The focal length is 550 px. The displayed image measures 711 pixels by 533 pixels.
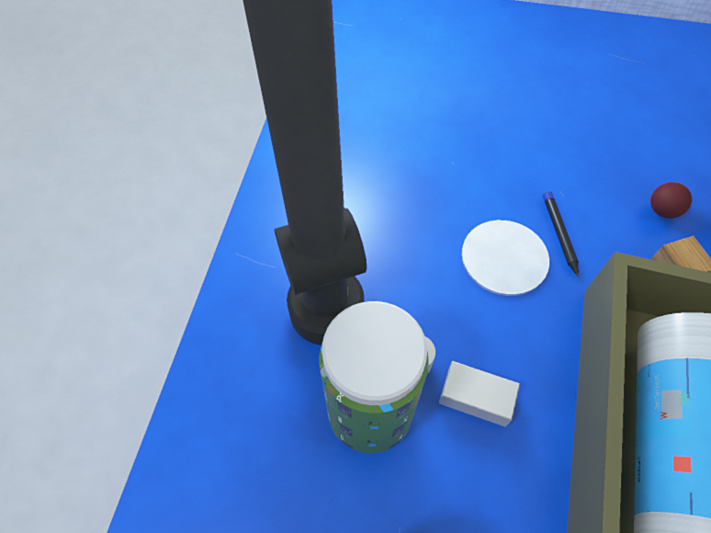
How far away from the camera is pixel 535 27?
2.467 ft

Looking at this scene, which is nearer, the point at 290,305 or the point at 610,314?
the point at 610,314

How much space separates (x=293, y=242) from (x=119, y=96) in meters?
1.368

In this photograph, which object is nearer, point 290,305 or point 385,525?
point 385,525

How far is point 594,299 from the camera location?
51.1 cm

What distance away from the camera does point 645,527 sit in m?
0.394

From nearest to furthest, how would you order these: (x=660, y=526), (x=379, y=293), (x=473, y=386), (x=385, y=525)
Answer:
(x=660, y=526) → (x=385, y=525) → (x=473, y=386) → (x=379, y=293)

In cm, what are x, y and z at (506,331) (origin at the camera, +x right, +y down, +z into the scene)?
(14.4, 6.2, 52.9)

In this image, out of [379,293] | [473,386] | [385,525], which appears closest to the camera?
[385,525]

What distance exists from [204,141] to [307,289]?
1.147 m

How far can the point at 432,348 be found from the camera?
0.488m

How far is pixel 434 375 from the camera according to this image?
1.664 feet

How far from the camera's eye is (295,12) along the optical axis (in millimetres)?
245

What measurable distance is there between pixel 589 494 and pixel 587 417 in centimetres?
6.5

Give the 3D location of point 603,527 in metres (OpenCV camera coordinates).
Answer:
(0.168, 0.177, 0.376)

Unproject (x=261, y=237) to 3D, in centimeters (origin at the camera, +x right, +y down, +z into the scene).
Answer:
(-9.9, -3.0, 58.3)

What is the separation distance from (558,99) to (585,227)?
190 millimetres

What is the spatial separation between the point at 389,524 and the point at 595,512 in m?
0.156

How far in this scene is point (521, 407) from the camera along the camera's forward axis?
492 millimetres

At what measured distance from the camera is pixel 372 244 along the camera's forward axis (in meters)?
0.578

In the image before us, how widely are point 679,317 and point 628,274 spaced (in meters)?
0.057

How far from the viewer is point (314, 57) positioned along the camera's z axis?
0.269 metres
